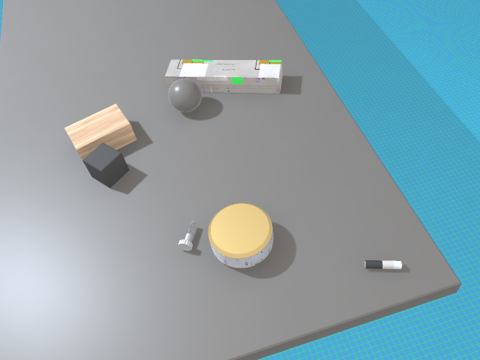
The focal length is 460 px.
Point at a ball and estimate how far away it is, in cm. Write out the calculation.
Location: (184, 95)
Endpoints: (173, 83), (197, 107)
Apparent size = √((197 - 173)² + (107 - 83)²) = 34 px
True size ≈ 5.5 cm
Depth = focal length × true size / apparent size = 460 × 5.5 / 34 = 74.4 cm
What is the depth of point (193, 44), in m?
0.924
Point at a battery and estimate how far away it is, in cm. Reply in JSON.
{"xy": [383, 264], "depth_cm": 57.9}
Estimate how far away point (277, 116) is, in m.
0.774
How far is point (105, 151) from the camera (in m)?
0.706
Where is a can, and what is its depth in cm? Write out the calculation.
Location: (241, 235)
Endpoints: (237, 203), (245, 267)
Apparent size = √((245 - 237)² + (267 - 203)²) = 64 px
True size ≈ 8.7 cm
Depth = focal length × true size / apparent size = 460 × 8.7 / 64 = 62.5 cm
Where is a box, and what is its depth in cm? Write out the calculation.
Location: (229, 75)
Endpoints: (165, 76), (282, 76)
Apparent size = 282 - 165 = 117 px
True size ≈ 20.5 cm
Depth = focal length × true size / apparent size = 460 × 20.5 / 117 = 80.6 cm
